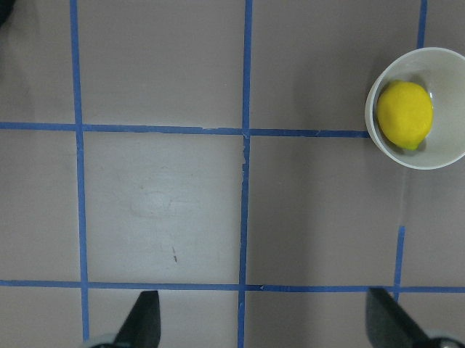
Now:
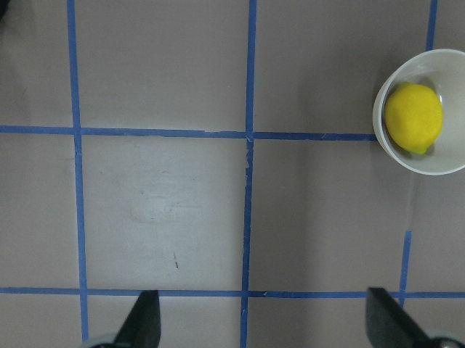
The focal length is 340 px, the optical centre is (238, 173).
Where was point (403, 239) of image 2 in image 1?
[397, 234]
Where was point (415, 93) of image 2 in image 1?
[405, 90]
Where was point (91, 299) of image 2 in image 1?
[92, 292]
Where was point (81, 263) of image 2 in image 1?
[81, 257]
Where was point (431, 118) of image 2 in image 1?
[421, 114]
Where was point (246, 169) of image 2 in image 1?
[243, 165]
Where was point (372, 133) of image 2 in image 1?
[365, 129]
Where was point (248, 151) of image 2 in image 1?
[244, 147]
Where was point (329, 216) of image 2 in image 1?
[324, 211]
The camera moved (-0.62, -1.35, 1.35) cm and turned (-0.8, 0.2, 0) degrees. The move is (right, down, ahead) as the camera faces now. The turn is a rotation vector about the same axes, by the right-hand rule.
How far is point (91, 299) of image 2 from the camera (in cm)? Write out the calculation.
In image 1: (92, 292)
Lens distortion: small
With the camera's turn undone = (92, 292) rotated by (0.8, -0.2, 0) degrees = (91, 287)
Shift in y = 287 - 299 = -12 px
Pixels from centre = 287 - 173 = 114 px
Depth = (focal length * move down - pixels from centre * move ahead) / shift = (340 * (-1.35) - 114 * 1.35) / (-12) = (-459 - 153.9) / (-12) = -612.9 / (-12) = 51.1 cm
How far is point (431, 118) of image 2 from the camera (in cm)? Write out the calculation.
In image 1: (421, 114)
Lens distortion: small
With the camera's turn undone = (421, 114) rotated by (0.8, -0.2, 0) degrees = (420, 109)
Shift in x = 420 - 431 = -11 px
Pixels from centre = 420 - 238 = 182 px
Depth = (focal length * move right - pixels from centre * move ahead) / shift = (340 * (-0.62) - 182 * 1.35) / (-11) = (-210.8 - 245.7) / (-11) = -456.5 / (-11) = 41.5 cm
